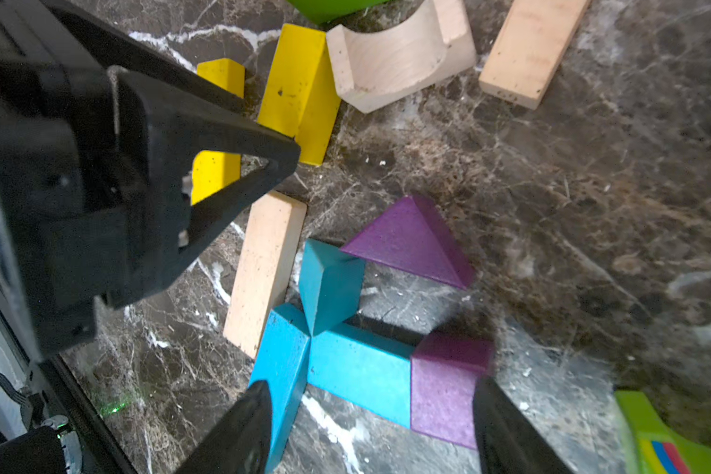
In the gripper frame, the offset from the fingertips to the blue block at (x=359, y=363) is 7 millimeters to the left, 41 millimeters down and 45 millimeters forward.
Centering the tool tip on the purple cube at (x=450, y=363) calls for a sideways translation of 29 millimeters to the right.
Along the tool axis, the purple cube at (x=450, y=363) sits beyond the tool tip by 22 millimeters.
